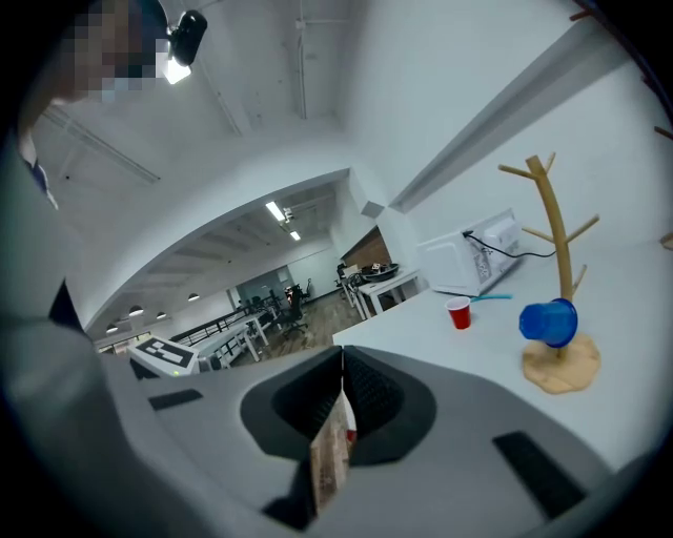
- the spot at [399, 323] depth value: 0.60 m
- dist the spot at [406, 327] to the spot at [423, 284]: 1.09 m
- camera range to the spot at [388, 271]: 1.44 m
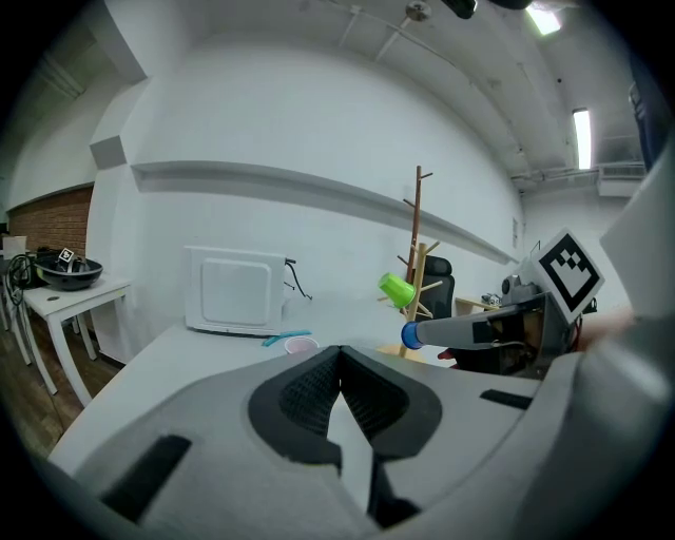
- the tree at [419, 277] depth value: 0.39 m
- dist the tree at [419, 277] to the spot at [303, 187]: 0.93 m
- camera range to the spot at [391, 316]: 0.78 m
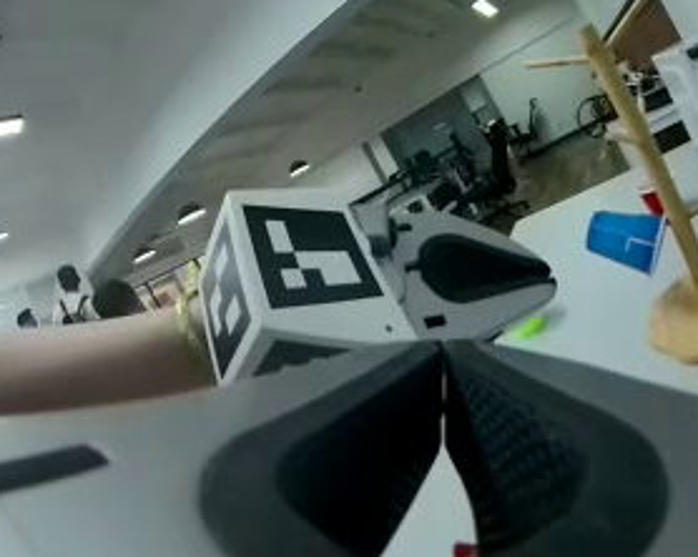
- the mug tree at [661, 191] depth value: 0.28 m
- dist the spot at [475, 63] to the mug tree at [661, 191]: 5.19 m
- camera range to the spot at [408, 114]: 4.73 m
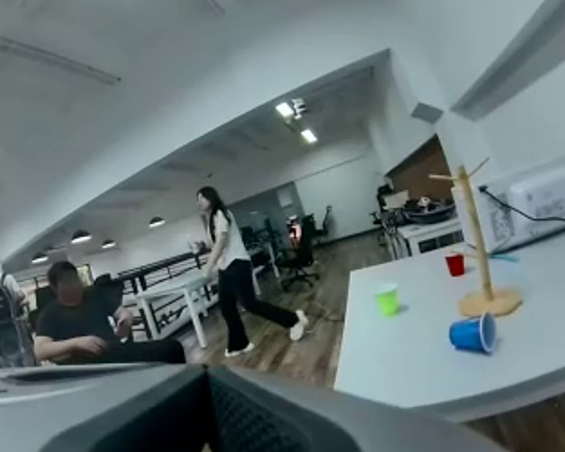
- the spot at [64, 199] depth value: 3.15 m
- dist the spot at [64, 199] to the spot at [374, 378]: 4.31 m
- camera range to the spot at [399, 152]: 4.30 m
